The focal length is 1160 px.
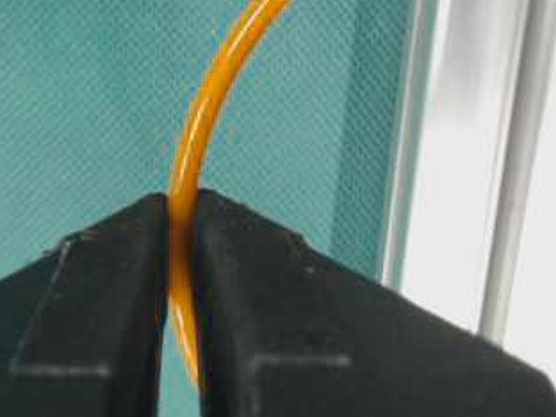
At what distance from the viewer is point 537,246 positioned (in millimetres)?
211

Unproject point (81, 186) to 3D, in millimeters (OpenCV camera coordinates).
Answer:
(-40, -5, 236)

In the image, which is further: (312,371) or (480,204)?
(480,204)

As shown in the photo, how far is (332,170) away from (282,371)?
15.0 centimetres

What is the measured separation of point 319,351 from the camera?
93 mm

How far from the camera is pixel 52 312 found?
0.325ft

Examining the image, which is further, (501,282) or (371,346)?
(501,282)

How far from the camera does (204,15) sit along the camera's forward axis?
0.731 ft

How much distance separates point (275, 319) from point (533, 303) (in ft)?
0.409

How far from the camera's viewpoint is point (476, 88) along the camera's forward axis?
7.87 inches

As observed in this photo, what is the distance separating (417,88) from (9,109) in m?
0.081

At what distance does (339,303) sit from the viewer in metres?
0.105

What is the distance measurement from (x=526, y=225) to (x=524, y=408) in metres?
0.127

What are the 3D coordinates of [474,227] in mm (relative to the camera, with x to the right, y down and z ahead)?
(35, 3, 210)

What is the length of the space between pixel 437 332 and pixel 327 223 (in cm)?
14.4

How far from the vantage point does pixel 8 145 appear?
0.759 feet

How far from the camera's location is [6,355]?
0.089 m

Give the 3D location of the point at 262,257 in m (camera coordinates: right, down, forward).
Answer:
(-0.002, 0.005, 0.120)

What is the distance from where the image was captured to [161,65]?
0.742ft

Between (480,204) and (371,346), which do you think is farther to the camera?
(480,204)
